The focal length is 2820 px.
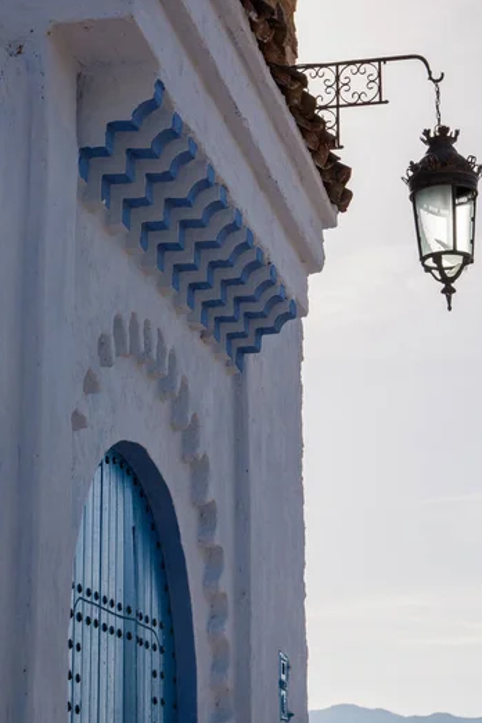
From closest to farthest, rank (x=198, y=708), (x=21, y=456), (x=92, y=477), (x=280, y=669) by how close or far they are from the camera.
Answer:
1. (x=21, y=456)
2. (x=92, y=477)
3. (x=198, y=708)
4. (x=280, y=669)

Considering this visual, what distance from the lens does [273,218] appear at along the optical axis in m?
11.3

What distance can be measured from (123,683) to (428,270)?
291 cm

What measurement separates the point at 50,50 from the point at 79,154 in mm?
608

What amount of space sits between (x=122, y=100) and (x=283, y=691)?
4638 mm

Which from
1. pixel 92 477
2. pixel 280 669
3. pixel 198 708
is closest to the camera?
pixel 92 477

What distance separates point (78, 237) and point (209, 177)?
916 millimetres

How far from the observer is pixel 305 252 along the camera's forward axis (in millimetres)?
12237

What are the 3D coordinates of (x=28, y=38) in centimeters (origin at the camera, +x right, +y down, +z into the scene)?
(-59, -90, 785)

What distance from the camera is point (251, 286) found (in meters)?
11.0

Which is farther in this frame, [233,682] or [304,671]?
[304,671]

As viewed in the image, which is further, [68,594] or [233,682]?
[233,682]

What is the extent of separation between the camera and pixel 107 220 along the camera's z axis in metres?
8.99

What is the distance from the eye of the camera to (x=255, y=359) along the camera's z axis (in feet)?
40.1

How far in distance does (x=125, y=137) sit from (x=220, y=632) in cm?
282

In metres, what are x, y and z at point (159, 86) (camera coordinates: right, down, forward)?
(-0.24, -0.81, 8.33)

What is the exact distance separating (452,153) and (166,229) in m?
2.55

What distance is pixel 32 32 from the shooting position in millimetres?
7854

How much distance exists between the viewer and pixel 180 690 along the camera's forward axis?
405 inches

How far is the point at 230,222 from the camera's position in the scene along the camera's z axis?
1002 centimetres

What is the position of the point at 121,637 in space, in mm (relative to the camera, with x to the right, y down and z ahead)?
(-397, 916, 9363)

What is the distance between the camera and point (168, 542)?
10285mm

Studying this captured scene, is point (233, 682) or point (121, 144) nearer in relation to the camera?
point (121, 144)
